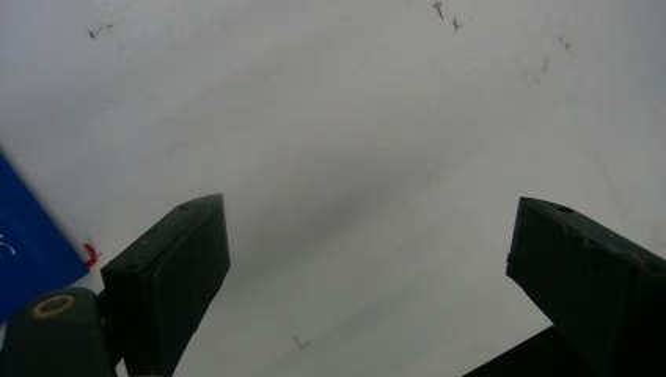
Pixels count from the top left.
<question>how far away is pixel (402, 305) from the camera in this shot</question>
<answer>16.5 cm</answer>
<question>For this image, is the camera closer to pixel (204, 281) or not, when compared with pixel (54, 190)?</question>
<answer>yes</answer>
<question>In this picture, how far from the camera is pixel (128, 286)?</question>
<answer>6.0 cm</answer>
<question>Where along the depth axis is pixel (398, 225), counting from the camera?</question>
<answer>15.9 cm</answer>
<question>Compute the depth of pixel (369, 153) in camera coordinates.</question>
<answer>15.3 cm</answer>
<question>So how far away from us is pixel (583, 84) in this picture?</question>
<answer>15.7 cm</answer>
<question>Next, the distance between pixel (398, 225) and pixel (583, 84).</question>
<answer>10.8 cm</answer>
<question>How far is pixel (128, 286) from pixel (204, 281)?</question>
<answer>2.5 cm</answer>
